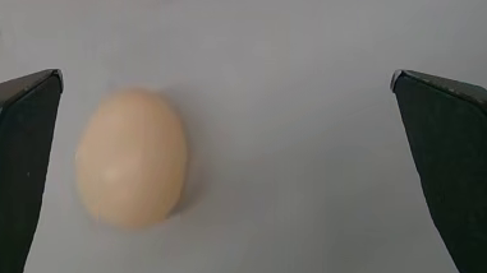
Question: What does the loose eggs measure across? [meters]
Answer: 0.036 metres

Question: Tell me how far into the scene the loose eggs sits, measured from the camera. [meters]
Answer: 0.156 metres

